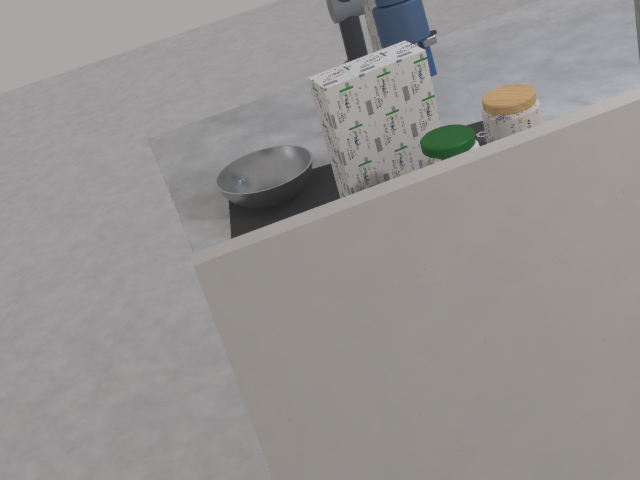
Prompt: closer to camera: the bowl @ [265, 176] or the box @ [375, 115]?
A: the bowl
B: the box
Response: B

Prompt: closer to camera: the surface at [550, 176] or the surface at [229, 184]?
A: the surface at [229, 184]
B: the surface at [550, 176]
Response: B

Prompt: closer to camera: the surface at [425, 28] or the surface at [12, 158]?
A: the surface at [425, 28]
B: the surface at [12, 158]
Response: A

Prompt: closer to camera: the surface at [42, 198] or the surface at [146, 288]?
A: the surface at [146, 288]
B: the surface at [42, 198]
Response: A

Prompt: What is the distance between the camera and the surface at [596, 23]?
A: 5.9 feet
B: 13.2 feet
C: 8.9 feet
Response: A

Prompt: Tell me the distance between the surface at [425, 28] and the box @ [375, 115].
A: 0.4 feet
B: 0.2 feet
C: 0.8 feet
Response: C

